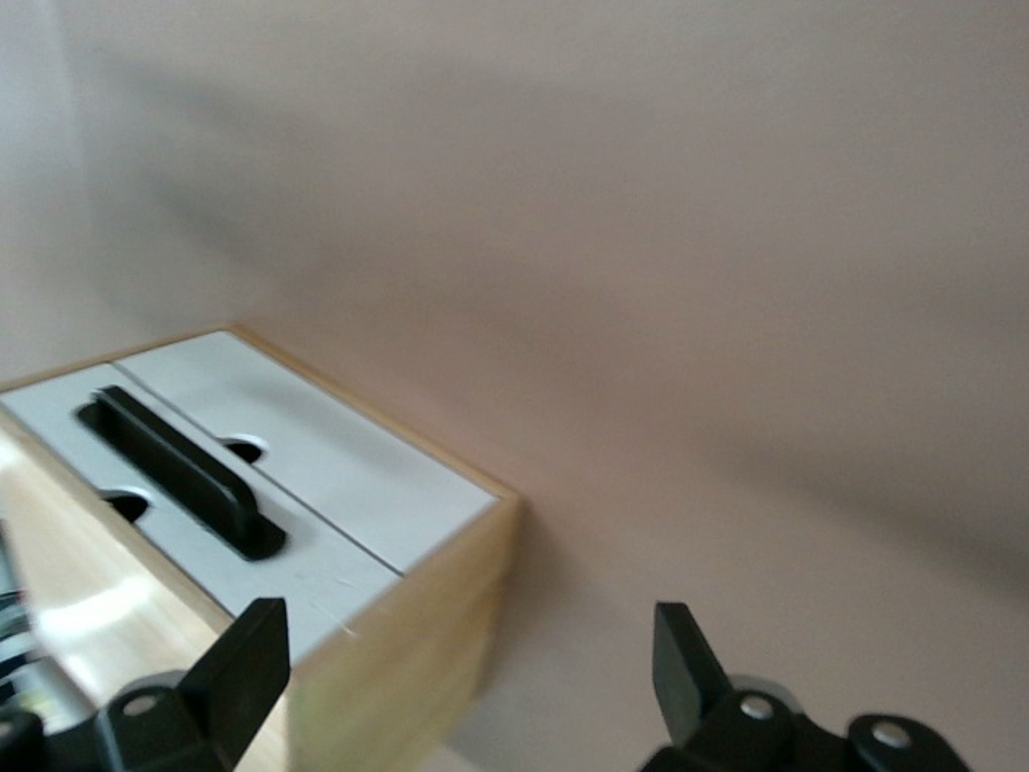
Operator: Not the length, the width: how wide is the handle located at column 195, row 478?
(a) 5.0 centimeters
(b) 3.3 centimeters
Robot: b
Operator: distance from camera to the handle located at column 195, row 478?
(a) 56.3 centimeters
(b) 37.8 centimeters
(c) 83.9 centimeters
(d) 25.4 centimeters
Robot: b
